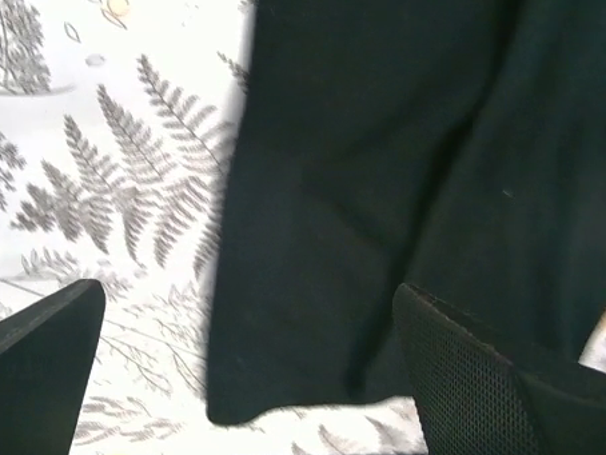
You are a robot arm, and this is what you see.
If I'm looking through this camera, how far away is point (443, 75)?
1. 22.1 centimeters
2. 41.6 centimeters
1

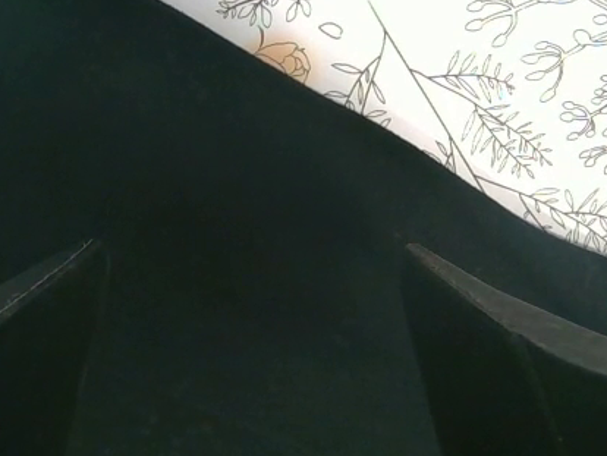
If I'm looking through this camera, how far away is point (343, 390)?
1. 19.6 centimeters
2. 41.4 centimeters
1

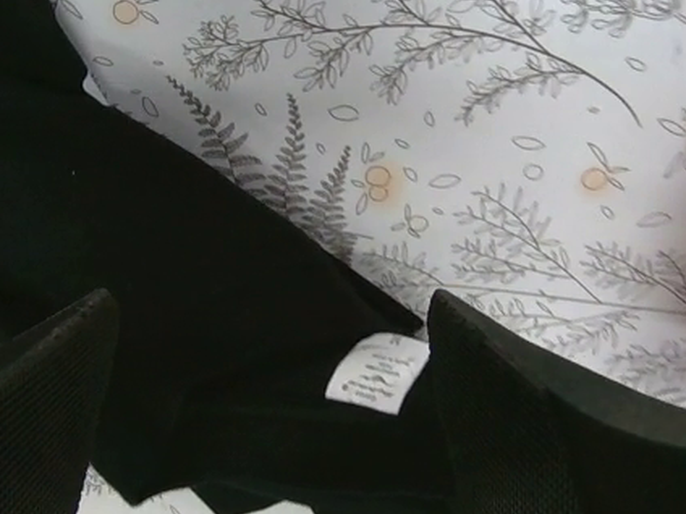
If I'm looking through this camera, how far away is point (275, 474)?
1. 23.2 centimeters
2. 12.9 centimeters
1

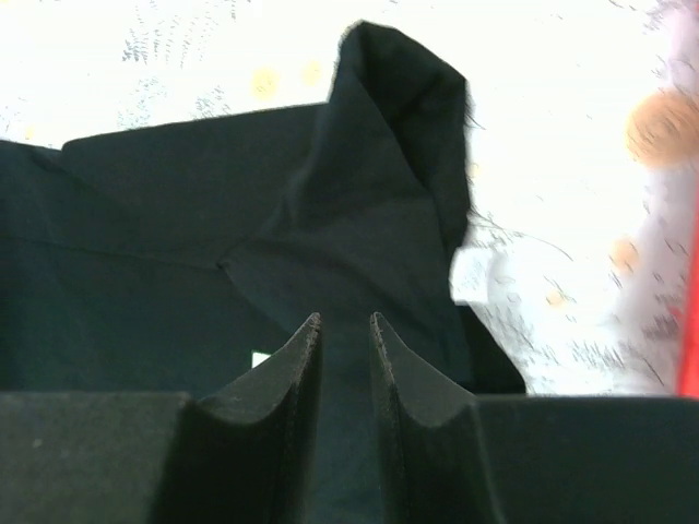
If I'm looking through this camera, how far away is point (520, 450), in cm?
3.2 centimeters.

